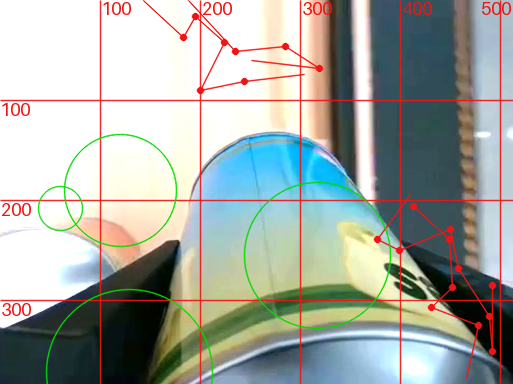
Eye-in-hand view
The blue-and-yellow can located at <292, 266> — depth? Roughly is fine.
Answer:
~3 inches
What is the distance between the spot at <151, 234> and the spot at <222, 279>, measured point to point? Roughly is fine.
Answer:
~7 inches
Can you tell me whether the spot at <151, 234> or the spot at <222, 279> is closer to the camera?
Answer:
the spot at <222, 279>
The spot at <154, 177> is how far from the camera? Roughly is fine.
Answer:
~9 inches
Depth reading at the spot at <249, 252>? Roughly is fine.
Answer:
~3 inches
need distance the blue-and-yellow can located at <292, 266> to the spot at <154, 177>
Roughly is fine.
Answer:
~7 inches
